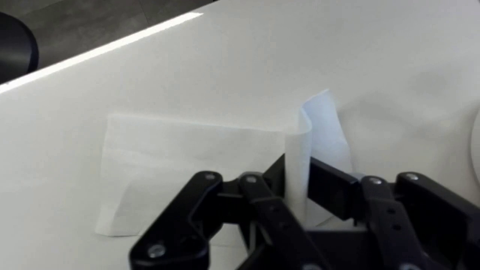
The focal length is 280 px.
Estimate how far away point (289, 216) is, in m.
0.092
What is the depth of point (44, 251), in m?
0.192
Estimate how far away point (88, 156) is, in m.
0.195
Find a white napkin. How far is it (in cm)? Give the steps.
Pixel: (157, 149)
Endpoints: (101, 183), (350, 154)
Apparent span = √((350 - 101)² + (183 - 154)²) = 251 px
Real span ≈ 17.3 cm
Depth = focal length × real span / apparent span = 280 × 17.3 / 251 = 19.3 cm
